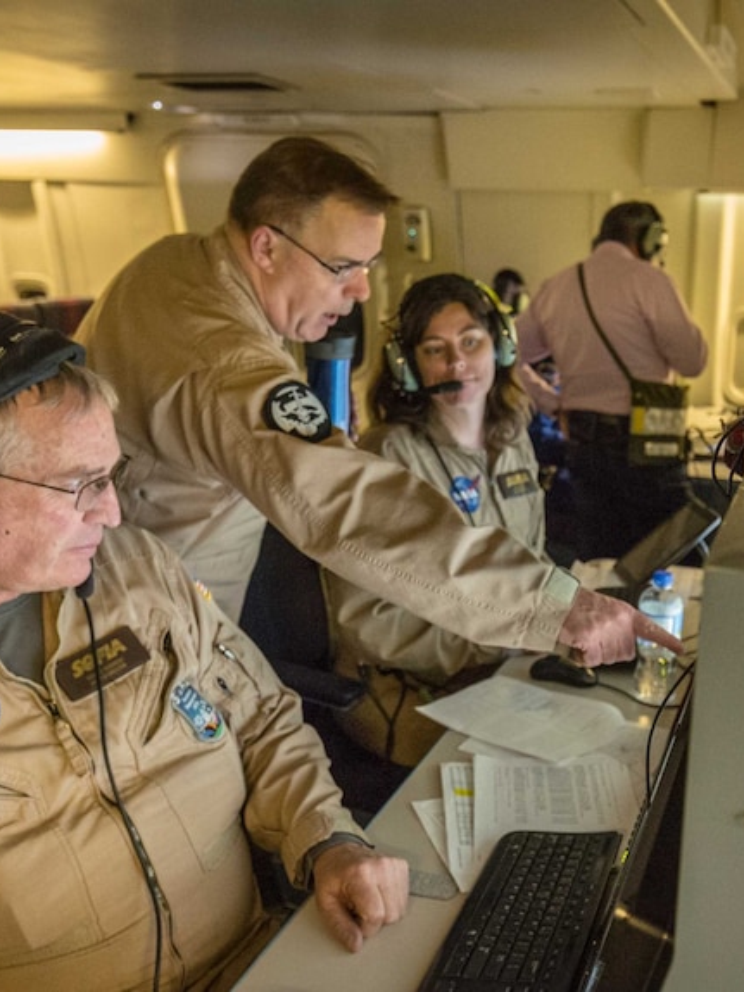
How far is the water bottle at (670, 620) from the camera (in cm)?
178.4
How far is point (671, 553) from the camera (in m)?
2.05
